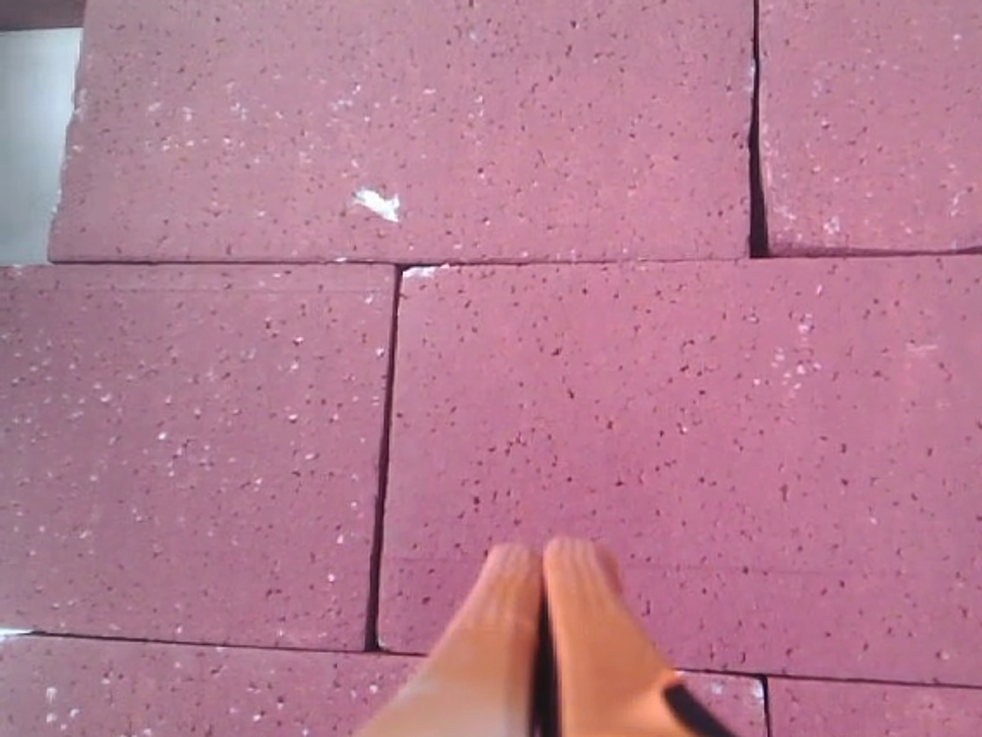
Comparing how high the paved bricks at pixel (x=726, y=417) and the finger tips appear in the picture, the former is higher.
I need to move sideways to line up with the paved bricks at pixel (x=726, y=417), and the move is 5 centimeters to the right.
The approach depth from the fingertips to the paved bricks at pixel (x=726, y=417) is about 13 centimeters.
